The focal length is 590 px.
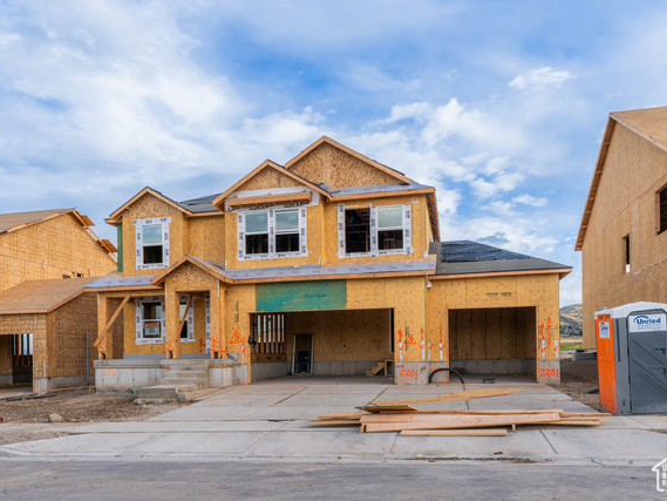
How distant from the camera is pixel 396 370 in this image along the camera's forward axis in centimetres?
1887

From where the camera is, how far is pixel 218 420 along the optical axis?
43.6 feet

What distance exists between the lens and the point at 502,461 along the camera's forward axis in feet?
28.8

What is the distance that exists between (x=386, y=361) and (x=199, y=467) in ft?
49.3

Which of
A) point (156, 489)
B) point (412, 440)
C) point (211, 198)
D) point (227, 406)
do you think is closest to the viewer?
point (156, 489)

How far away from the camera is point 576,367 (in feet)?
84.7

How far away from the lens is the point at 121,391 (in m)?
20.7

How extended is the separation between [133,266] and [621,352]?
1738 cm

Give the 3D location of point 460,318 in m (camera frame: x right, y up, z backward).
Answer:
(5.13, -2.75, -23.90)

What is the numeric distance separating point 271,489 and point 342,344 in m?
16.8

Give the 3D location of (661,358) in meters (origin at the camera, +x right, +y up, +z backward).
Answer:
(6.18, -2.03, -11.18)

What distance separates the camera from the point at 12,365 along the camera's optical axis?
27835 mm

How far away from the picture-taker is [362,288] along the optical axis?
19316 mm

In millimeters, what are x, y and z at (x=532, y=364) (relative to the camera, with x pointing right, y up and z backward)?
(7541, -4305, -22382)

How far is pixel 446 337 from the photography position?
19.8 m

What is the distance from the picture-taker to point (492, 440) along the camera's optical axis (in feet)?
32.7

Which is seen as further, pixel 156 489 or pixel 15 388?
pixel 15 388

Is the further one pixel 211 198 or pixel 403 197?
pixel 211 198

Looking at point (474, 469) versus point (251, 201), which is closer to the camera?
point (474, 469)

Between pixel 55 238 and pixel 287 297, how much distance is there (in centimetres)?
1697

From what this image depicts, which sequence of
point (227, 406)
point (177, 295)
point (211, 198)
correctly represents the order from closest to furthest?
point (227, 406), point (177, 295), point (211, 198)

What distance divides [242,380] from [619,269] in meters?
18.2

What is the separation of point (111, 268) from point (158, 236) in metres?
15.4
